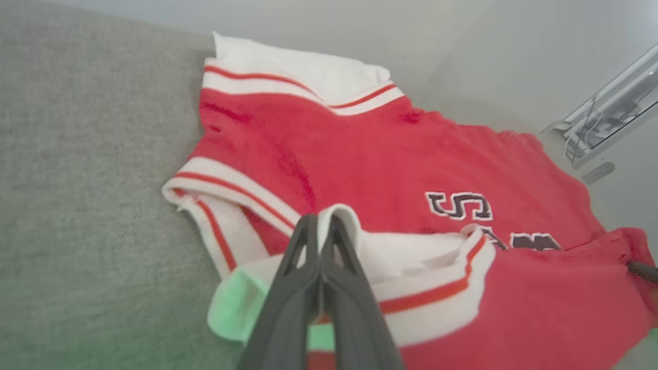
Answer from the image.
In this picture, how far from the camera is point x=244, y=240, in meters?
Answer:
~0.163 meters
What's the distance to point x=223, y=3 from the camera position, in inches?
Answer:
~14.7 inches
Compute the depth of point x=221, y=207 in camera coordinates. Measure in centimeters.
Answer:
~16.8 centimeters
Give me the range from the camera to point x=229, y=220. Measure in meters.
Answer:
~0.166 meters
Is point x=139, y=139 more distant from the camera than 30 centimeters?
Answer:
no
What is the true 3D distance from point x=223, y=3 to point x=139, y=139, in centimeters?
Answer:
~27.3 centimeters
